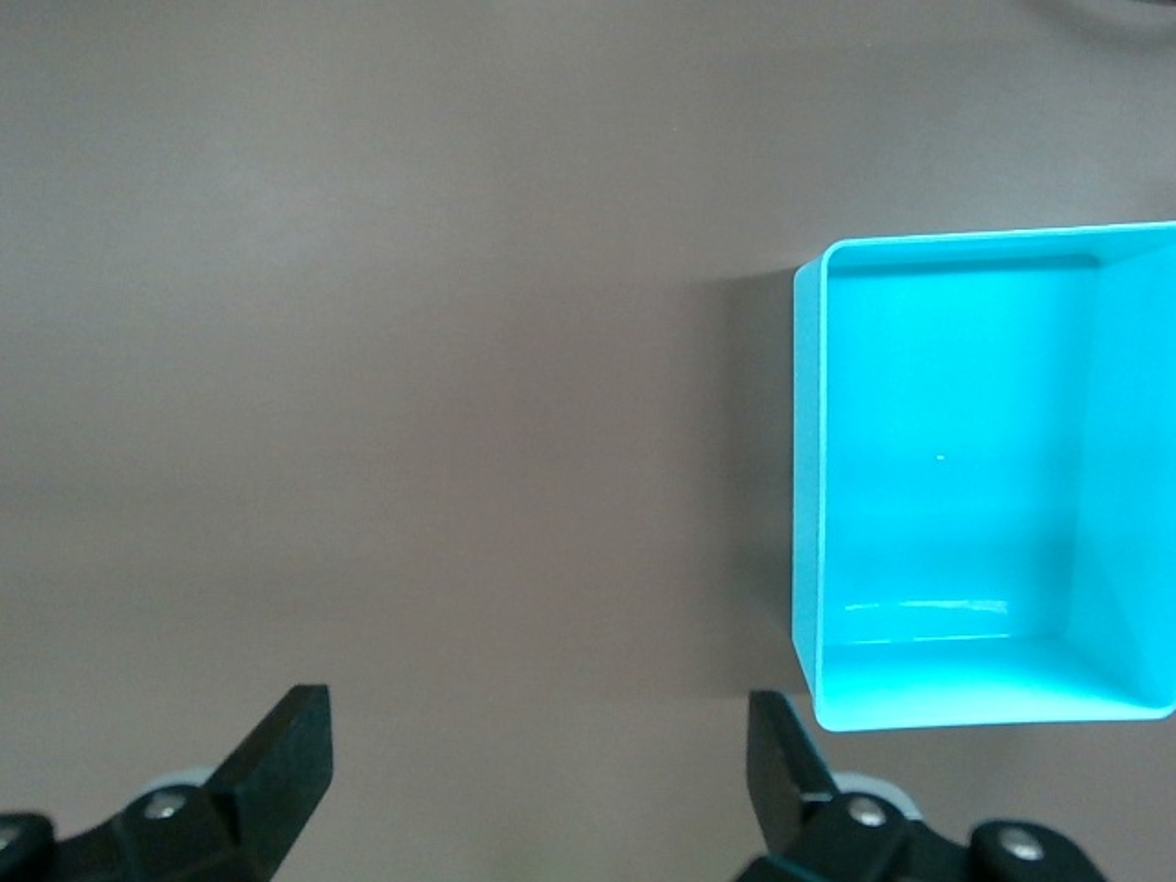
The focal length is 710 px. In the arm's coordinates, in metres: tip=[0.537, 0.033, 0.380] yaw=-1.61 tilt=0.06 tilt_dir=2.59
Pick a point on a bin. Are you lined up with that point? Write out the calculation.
Bin: pixel (803, 554)
Spot straight below the gripper: (588, 436)
Error right in the picture ≈ 0.154 m
Error up in the picture ≈ -0.080 m
Picture right, in the arm's axes = (cos(yaw), sin(yaw)) = (cos(-1.61), sin(-1.61)) = (-0.039, -0.999)
Picture up, in the arm's axes = (-sin(yaw), cos(yaw)) = (0.999, -0.039)
Move = error right × picture right + error up × picture up = 0.154 × (-0.039, -0.999) + (-0.080) × (0.999, -0.039) = (-0.086, -0.151) m
Target = tip + move = (0.537, 0.033) + (-0.086, -0.151) = (0.451, -0.118) m
Length of the move = √((-0.086)² + (-0.151)²) = 0.174 m
Lined up (within 0.02 m)? 0.174 ≥ 0.02, so no
